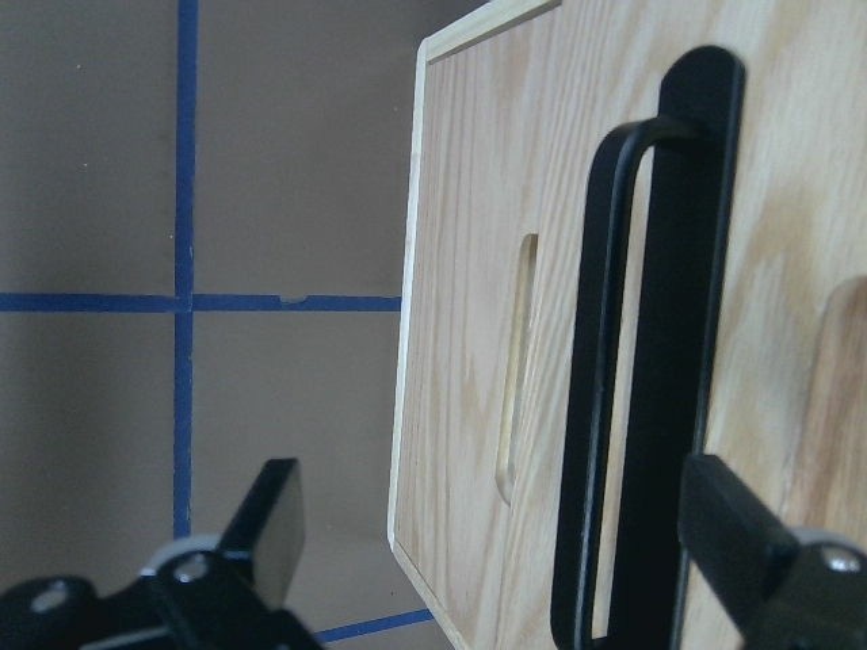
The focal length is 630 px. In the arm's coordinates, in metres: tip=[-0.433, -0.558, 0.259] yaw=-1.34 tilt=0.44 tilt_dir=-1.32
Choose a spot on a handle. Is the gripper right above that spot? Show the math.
Handle: at (694, 129)
Where the gripper would land: (295, 313)
Offset right in the picture ≈ 0.070 m
Offset up in the picture ≈ 0.086 m
Picture right, in the arm's axes = (cos(yaw), sin(yaw)) = (cos(-1.34), sin(-1.34)) = (0.229, -0.973)
Picture up, in the arm's axes = (-sin(yaw), cos(yaw)) = (0.973, 0.229)
Move = offset right × picture right + offset up × picture up = 0.070 × (0.229, -0.973) + 0.086 × (0.973, 0.229) = (0.100, -0.048) m
Target = tip + move = (-0.433, -0.558) + (0.100, -0.048) = (-0.333, -0.606) m
Length of the move = √(0.100² + (-0.048)²) = 0.111 m
Lined up (within 0.02 m)? 0.111 ≥ 0.02, so no
